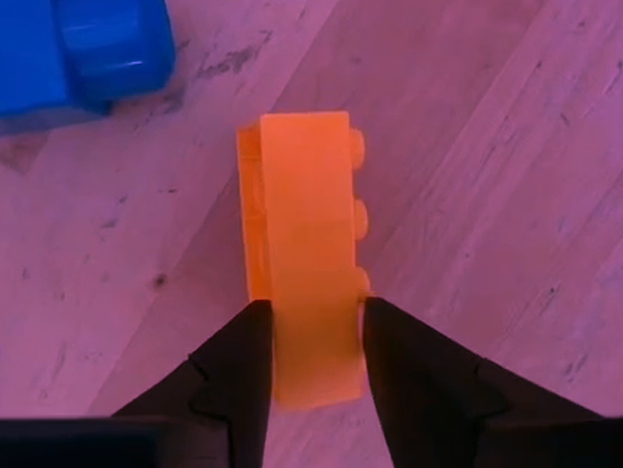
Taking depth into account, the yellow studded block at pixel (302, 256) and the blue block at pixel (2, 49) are 73mm apart.
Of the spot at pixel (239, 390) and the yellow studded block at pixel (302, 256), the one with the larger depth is the yellow studded block at pixel (302, 256).
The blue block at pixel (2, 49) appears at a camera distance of 88mm.
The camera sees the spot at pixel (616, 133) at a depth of 141mm.
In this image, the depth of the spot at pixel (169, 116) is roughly 125mm.
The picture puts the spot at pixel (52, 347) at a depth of 130mm.
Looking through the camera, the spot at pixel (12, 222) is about 124mm away.
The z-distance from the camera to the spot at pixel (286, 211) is 101mm.
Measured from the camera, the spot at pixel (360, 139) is 107mm away.
